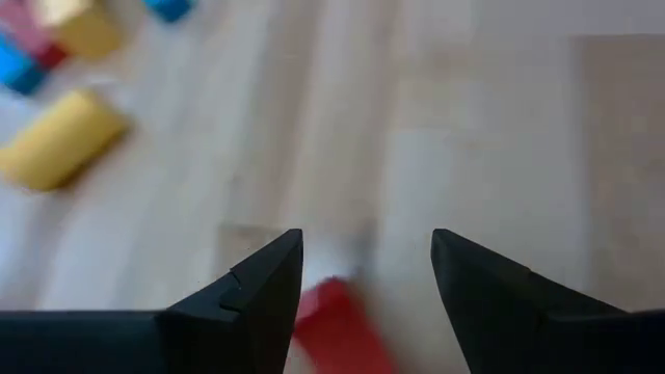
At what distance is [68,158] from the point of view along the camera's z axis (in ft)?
0.604

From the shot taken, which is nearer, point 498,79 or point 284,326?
point 284,326

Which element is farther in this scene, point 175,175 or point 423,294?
point 175,175

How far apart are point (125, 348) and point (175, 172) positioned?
0.168 m

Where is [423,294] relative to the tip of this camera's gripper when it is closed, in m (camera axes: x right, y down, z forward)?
(0.028, 0.026, 0.035)

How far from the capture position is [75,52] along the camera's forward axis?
8.54 inches

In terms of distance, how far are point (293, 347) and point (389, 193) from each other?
0.268 ft

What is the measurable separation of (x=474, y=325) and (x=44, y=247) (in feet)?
0.731

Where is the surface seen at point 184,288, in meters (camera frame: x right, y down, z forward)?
(-0.074, 0.048, 0.164)

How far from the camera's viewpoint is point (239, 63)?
20.4 cm

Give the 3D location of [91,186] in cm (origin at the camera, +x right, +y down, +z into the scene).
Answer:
(-14.2, -0.2, 19.4)

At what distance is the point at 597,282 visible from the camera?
0.135 metres

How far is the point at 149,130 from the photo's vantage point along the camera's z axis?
20.0 cm

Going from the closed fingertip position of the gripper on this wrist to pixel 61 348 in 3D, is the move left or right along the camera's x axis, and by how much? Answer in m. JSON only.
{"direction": "left", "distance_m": 0.039}

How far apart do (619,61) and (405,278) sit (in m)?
0.149

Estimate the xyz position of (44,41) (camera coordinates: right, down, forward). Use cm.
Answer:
(-19.3, -9.9, 22.1)

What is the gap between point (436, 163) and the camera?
0.162 metres

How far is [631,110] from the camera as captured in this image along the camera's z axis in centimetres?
15.4

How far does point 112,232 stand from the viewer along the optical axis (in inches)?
7.14

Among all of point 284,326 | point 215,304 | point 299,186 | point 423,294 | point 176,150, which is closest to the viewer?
point 215,304

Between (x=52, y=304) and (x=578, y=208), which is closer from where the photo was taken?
(x=578, y=208)

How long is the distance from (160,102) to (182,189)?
2.49 inches

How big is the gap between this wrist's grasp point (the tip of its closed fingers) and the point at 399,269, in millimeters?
47

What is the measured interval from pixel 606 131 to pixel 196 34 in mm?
237

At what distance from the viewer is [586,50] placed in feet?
0.551

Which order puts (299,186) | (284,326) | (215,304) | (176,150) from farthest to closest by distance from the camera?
(176,150) → (299,186) → (284,326) → (215,304)

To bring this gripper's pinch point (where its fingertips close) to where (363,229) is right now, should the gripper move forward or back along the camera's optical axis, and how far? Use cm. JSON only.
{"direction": "forward", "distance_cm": 4.9}
